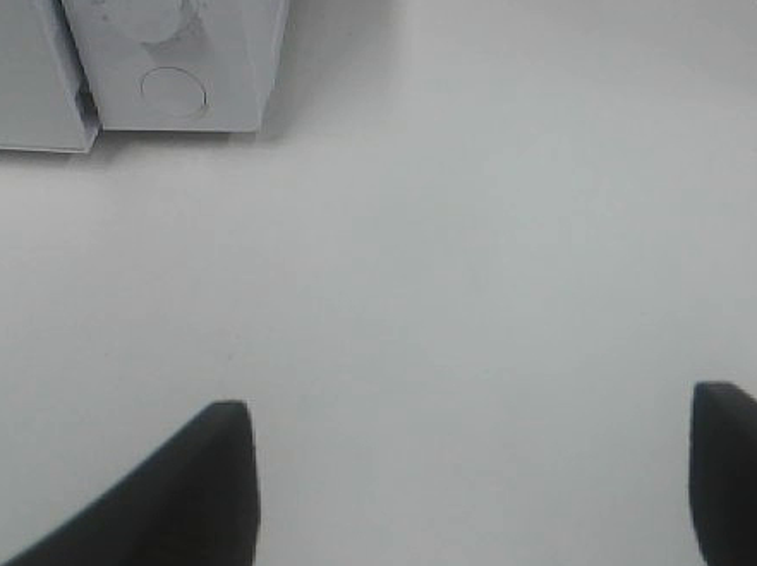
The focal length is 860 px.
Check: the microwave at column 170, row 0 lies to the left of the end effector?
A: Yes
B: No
A
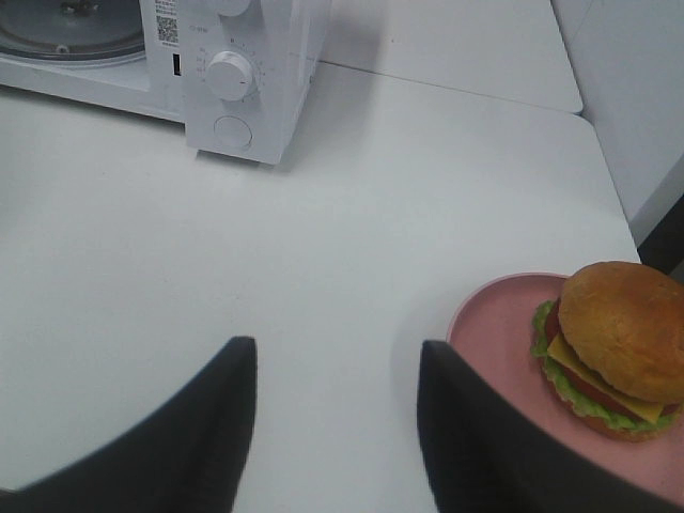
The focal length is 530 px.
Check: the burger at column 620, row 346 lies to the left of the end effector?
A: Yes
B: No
B
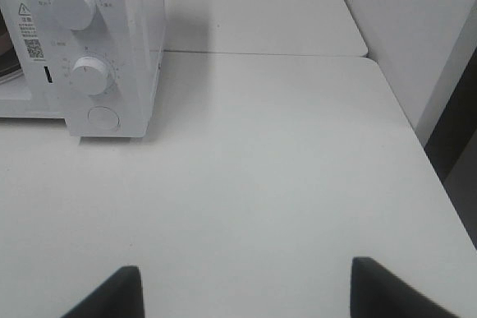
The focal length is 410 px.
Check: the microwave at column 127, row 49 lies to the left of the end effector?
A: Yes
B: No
A
